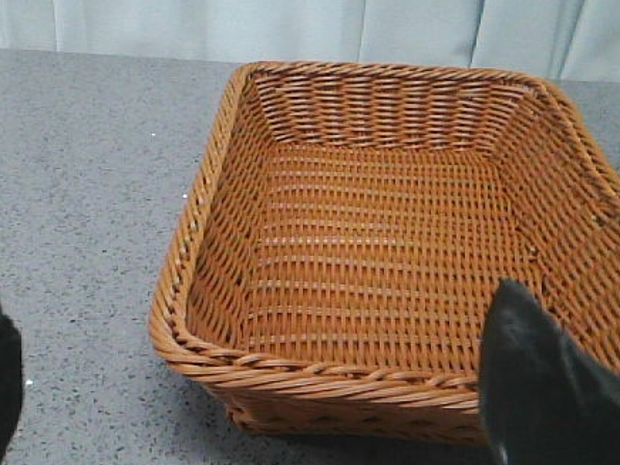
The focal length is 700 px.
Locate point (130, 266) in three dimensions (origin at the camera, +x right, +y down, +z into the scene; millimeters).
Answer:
(-110, 21, 423)

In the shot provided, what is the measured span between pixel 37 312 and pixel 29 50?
1.433ft

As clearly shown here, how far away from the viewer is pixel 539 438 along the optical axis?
91 mm

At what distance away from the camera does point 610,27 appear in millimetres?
710

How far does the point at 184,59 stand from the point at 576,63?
0.404 meters

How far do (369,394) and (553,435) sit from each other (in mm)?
180

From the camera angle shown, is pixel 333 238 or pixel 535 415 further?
pixel 333 238

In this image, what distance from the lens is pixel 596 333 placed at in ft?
1.208

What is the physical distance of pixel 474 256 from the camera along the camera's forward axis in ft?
1.447

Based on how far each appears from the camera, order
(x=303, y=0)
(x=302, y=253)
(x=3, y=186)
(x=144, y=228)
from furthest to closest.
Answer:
(x=303, y=0)
(x=3, y=186)
(x=144, y=228)
(x=302, y=253)

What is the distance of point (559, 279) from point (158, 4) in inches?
18.90

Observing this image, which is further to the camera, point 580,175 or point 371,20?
point 371,20

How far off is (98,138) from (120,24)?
0.634 ft

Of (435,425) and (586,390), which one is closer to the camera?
(586,390)

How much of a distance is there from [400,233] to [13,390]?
0.375 metres

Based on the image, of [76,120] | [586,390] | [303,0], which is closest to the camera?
[586,390]

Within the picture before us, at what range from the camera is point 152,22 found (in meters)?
0.699

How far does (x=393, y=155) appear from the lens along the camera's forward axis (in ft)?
1.792

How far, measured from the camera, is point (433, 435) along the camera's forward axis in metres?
0.318

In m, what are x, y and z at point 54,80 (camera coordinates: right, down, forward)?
(-0.246, -0.147, 0.656)

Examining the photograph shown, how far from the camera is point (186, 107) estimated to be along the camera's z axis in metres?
0.625

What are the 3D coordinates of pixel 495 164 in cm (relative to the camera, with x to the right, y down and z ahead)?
(14.0, -5.2, 53.6)

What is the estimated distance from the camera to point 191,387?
1.137ft
